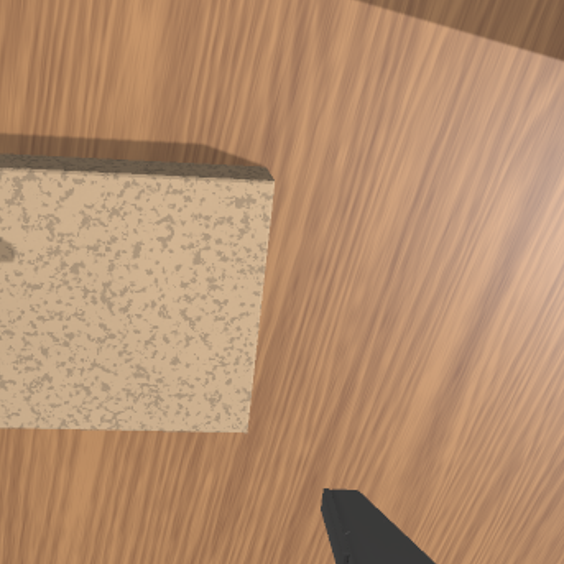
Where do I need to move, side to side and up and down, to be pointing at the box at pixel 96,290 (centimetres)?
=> 1.6 centimetres to the left, 1.4 centimetres up.
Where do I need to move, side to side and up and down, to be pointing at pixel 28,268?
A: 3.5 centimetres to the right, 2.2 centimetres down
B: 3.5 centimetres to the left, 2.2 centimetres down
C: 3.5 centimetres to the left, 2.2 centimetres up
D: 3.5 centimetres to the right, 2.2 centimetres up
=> C
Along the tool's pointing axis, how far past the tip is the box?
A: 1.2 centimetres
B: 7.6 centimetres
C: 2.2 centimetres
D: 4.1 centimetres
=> B
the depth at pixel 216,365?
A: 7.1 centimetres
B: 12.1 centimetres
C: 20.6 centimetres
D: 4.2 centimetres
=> C
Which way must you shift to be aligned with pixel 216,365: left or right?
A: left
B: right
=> B
